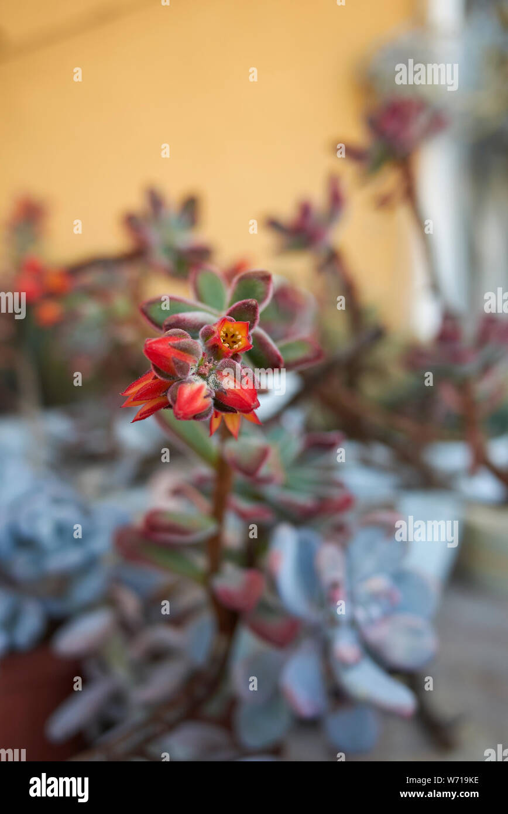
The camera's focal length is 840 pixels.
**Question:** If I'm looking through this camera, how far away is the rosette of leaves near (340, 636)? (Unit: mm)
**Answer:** 340

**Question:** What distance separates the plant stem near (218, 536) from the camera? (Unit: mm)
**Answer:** 346

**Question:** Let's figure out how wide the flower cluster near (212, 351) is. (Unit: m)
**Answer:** 0.052

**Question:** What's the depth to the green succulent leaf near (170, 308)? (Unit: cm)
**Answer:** 25.7

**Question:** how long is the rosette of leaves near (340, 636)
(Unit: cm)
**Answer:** 10.4

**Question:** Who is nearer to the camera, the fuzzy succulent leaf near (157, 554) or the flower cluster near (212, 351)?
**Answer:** flower cluster

